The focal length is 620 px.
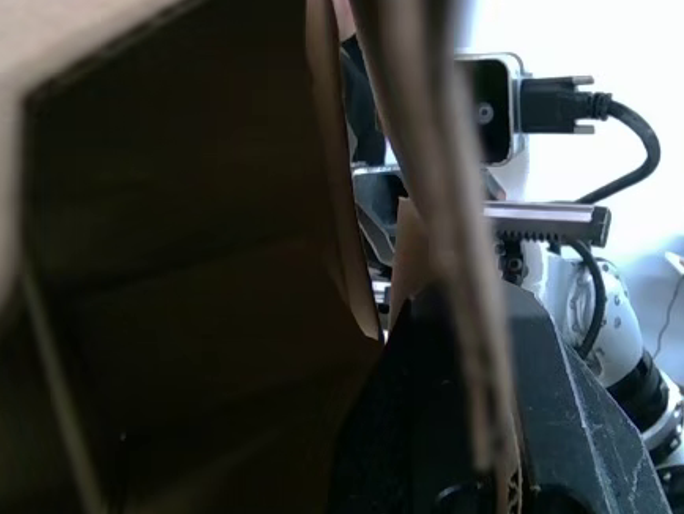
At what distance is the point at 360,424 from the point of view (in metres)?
0.067

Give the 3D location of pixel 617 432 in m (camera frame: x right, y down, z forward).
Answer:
(0.030, 0.019, 0.065)

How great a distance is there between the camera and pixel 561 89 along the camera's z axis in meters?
0.227

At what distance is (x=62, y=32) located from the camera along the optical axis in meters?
0.055

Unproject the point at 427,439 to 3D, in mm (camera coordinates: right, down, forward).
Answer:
(9, 19, 64)

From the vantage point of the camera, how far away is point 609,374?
1.004ft

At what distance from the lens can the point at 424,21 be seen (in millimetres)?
60

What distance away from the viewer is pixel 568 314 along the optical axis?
28.5 cm

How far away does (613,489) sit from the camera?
5.9 centimetres

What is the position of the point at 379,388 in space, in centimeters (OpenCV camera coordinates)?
(0.4, 1.5, 7.1)

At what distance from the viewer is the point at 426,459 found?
0.063m

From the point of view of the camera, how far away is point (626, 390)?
310 mm
